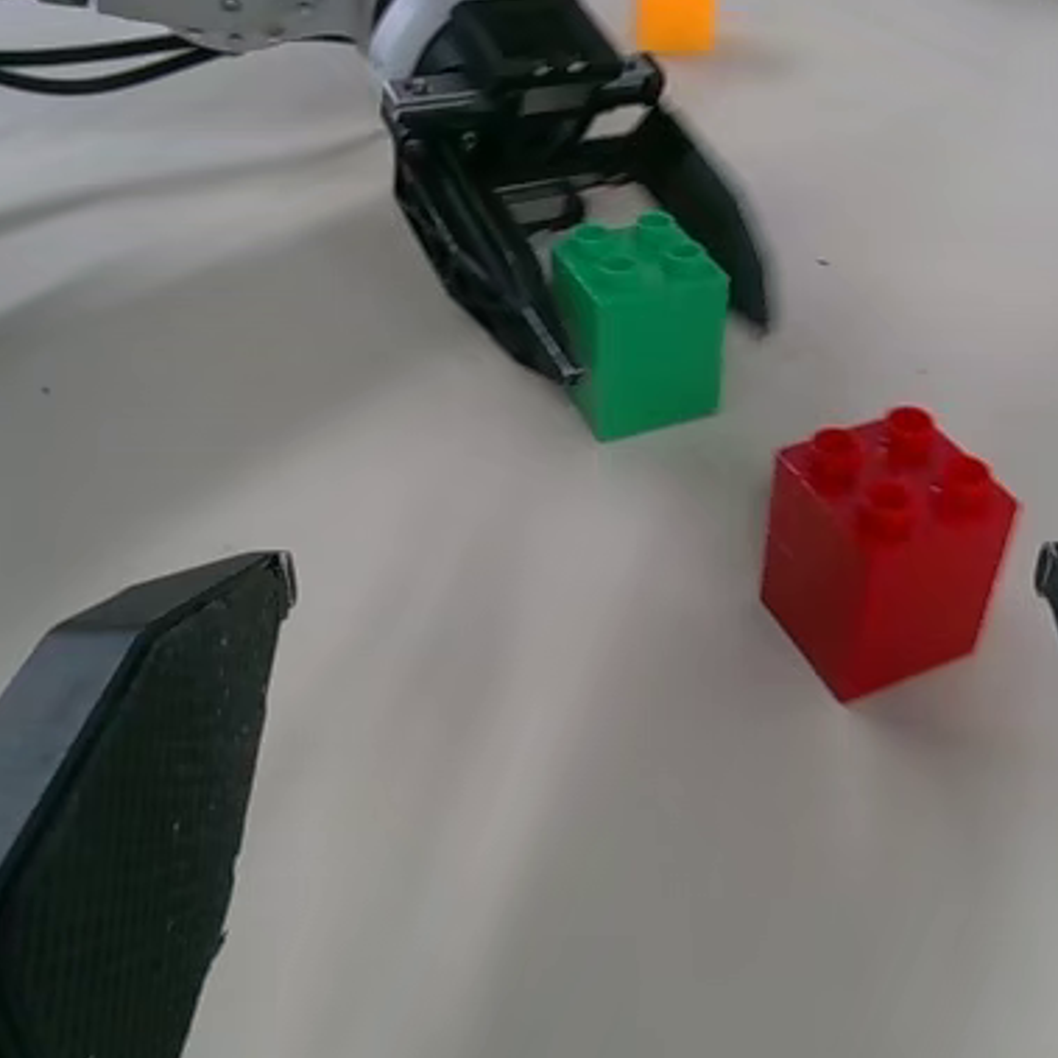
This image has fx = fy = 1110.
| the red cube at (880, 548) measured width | 5.3 centimetres |
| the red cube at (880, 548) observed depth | 18.4 centimetres |
